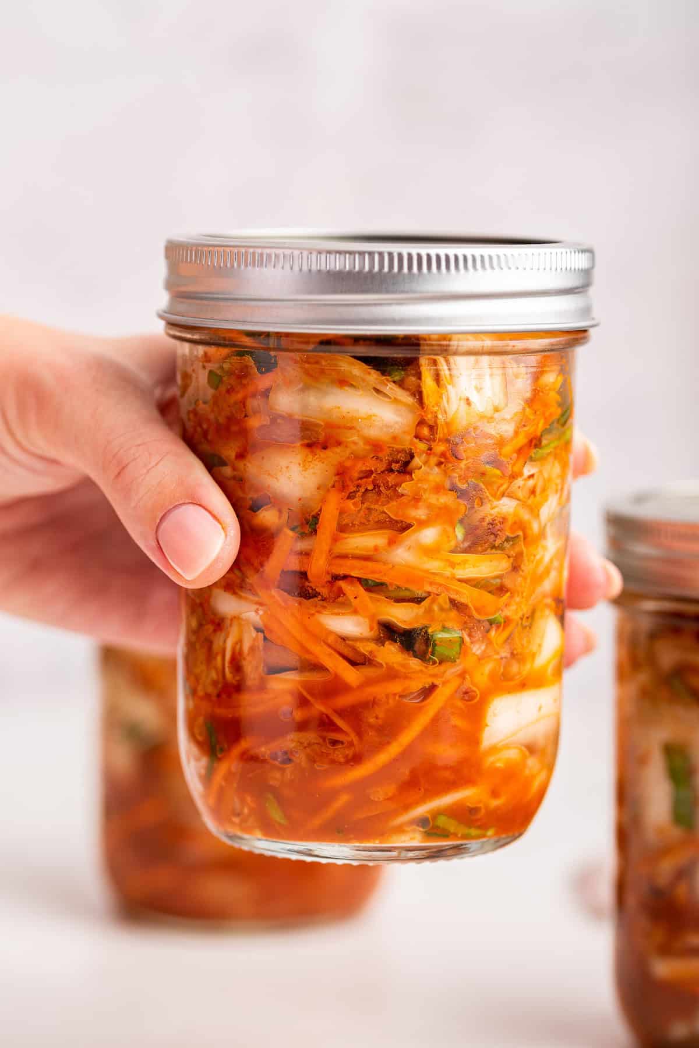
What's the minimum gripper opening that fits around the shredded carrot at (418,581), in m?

0.004

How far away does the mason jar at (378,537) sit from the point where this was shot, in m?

0.420

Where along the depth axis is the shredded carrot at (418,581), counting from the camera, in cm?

42.2

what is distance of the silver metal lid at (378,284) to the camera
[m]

0.418

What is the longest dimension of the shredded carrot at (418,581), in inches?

1.4

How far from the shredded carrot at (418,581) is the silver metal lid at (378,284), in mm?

61

